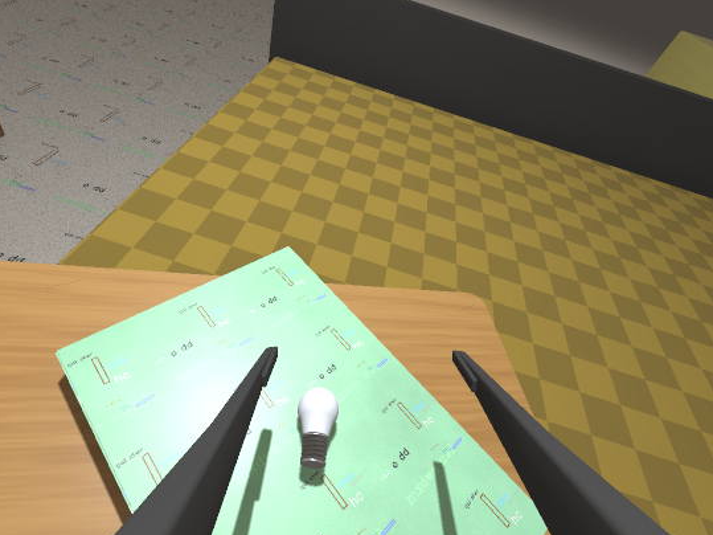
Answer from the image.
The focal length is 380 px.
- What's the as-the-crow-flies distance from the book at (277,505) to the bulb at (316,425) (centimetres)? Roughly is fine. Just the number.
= 4
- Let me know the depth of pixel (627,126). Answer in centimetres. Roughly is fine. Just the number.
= 54
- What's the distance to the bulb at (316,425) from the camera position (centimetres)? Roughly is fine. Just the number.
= 18
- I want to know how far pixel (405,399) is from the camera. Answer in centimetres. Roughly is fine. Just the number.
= 22
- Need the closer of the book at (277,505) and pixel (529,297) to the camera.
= book at (277,505)
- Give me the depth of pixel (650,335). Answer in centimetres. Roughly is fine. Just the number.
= 35
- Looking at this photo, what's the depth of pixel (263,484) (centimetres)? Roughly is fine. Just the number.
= 17
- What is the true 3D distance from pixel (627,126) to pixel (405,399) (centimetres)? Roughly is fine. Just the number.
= 55
